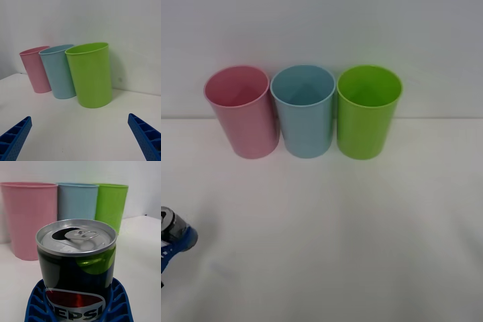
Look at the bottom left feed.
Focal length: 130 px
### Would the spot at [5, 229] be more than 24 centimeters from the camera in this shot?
Yes

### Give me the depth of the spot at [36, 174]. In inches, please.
18.4 inches

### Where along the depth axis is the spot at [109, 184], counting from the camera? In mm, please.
629 millimeters

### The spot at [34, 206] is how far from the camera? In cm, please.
34.1 centimeters

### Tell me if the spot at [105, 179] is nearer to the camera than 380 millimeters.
No

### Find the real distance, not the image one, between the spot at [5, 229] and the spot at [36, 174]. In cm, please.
23.3 centimeters

